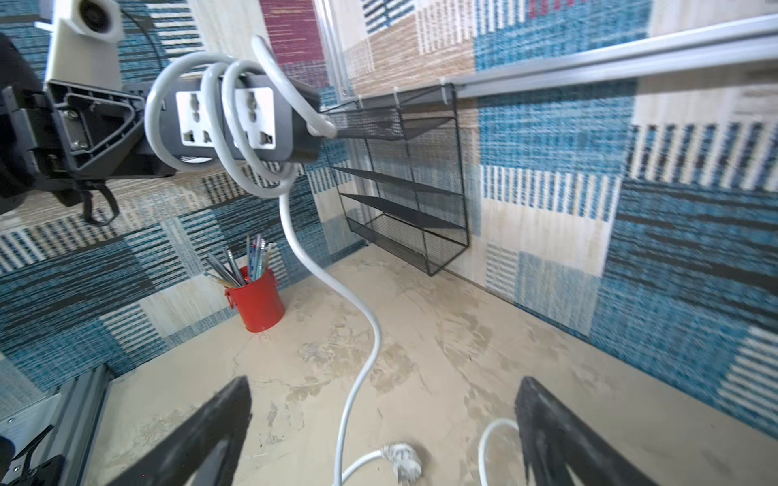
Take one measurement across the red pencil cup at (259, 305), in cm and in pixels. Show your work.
Real span ≈ 11.1 cm
Opposite edges: (248, 283), (270, 327)
Apparent span = sqrt((270 - 248)^2 + (327 - 283)^2) = 49 px
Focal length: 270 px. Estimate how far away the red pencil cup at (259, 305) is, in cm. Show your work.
Distance from the camera = focal length * real span / apparent span = 270 * 11.1 / 49 = 61.2 cm
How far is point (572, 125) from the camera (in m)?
0.373
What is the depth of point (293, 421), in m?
0.426
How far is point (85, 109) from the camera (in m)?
0.215
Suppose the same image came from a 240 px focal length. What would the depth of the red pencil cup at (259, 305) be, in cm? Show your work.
Distance from the camera = focal length * real span / apparent span = 240 * 11.1 / 49 = 54.4 cm
